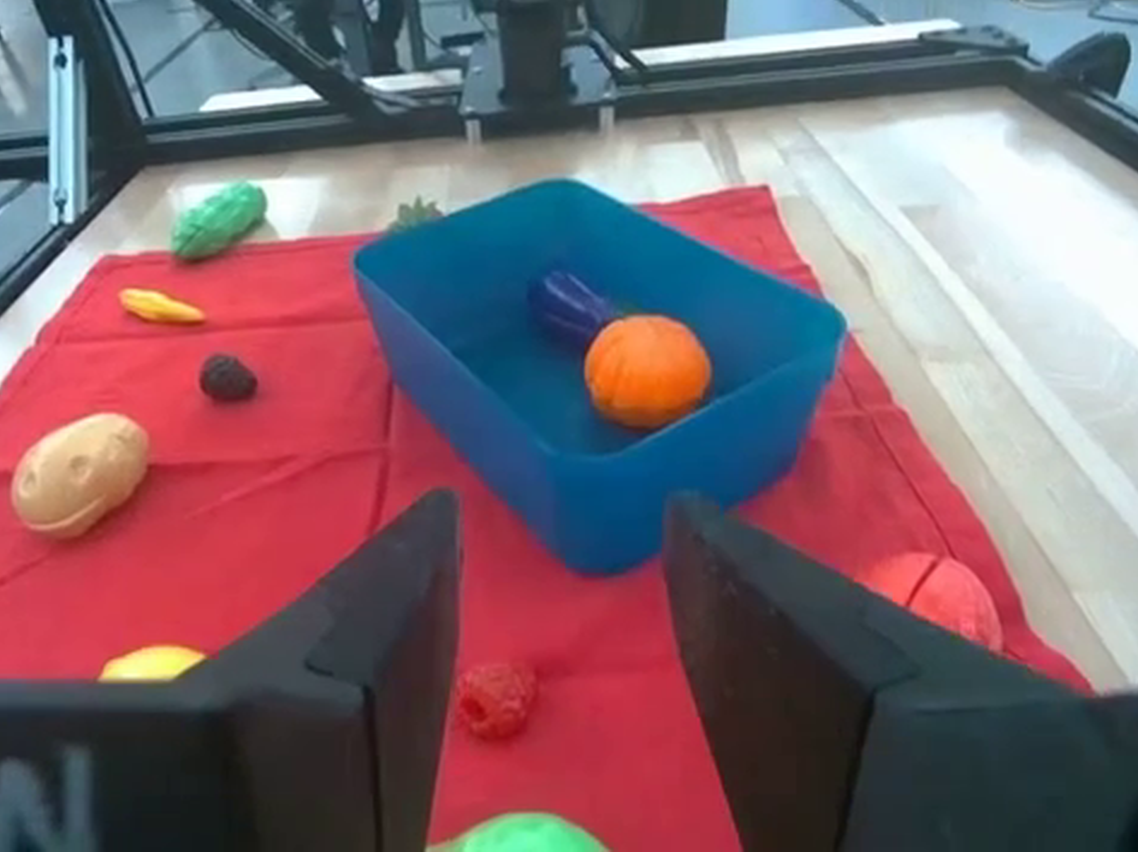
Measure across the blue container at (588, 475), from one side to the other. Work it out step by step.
Real size: about 14.1 cm
Opposite edges: (467, 462), (696, 242)
Apparent size = sqrt((696 - 467)^2 + (462 - 242)^2) = 318 px
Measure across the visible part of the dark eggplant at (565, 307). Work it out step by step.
Real size: about 3.0 cm
Opposite edges: (544, 330), (586, 287)
Apparent size = sqrt((586 - 544)^2 + (330 - 287)^2) = 60 px
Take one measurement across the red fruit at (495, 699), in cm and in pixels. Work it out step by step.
Real size: about 2.1 cm
Opposite edges: (495, 665), (495, 737)
Apparent size = 737 - 665 = 72 px
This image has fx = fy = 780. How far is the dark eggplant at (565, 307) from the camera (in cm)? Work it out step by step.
Depth = focal length * real size / apparent size = 780 * 3.0 / 60 = 39.0 cm
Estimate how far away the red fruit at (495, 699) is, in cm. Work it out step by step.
Depth = focal length * real size / apparent size = 780 * 2.1 / 72 = 22.8 cm
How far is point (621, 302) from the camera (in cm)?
38.9
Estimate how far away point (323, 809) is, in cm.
5.3
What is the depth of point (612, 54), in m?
0.671
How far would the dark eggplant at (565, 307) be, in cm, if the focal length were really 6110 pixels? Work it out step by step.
Depth = focal length * real size / apparent size = 6110 * 3.0 / 60 = 305.5 cm
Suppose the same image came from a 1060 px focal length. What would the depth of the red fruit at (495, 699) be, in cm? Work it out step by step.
Depth = focal length * real size / apparent size = 1060 * 2.1 / 72 = 30.9 cm
